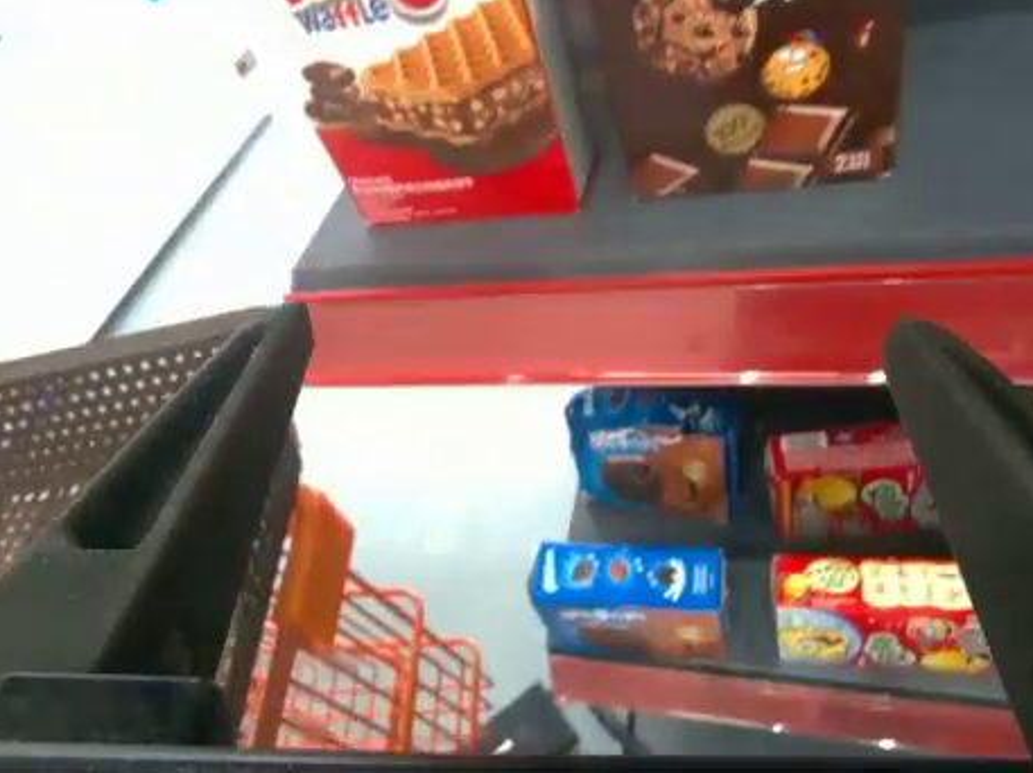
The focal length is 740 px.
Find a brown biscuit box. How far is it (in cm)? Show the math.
Location: (751, 41)
Edges: (606, 79), (900, 79)
Size in the image = 900 - 606 = 294 px
Actual size ~ 9.1 cm
Distance from the camera = focal length * actual size / size in the image = 740 * 9.1 / 294 = 22.9 cm
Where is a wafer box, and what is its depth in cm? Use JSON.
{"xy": [439, 107], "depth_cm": 26.5}
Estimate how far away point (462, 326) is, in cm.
28.0
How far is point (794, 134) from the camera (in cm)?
24.4
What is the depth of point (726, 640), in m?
0.541
